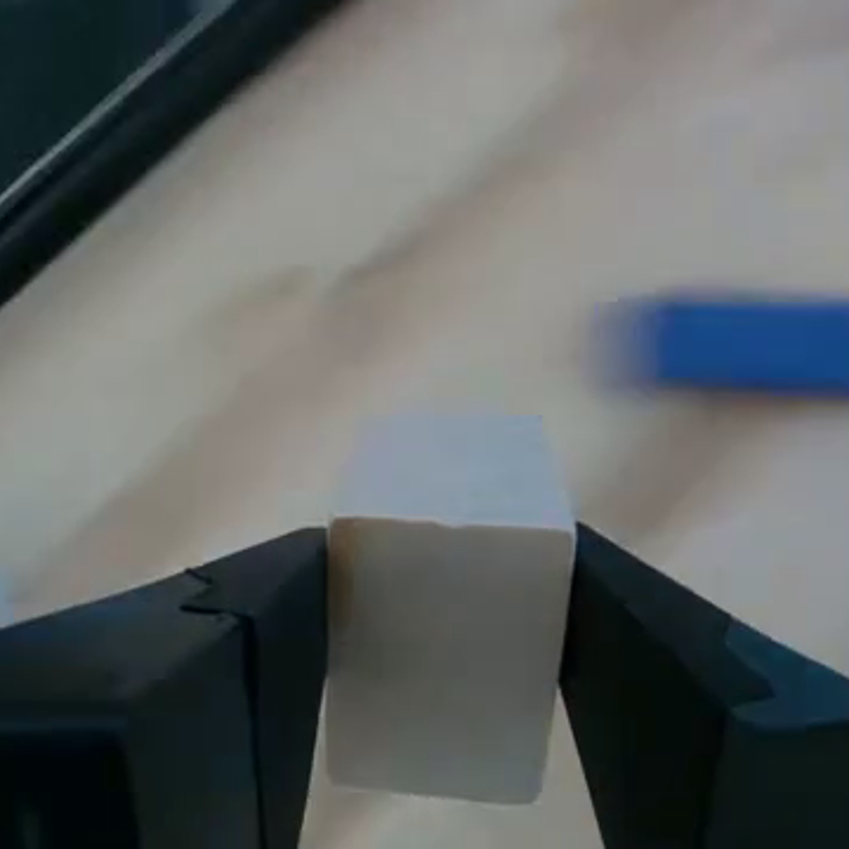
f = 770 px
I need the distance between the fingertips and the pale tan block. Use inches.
0.7 inches
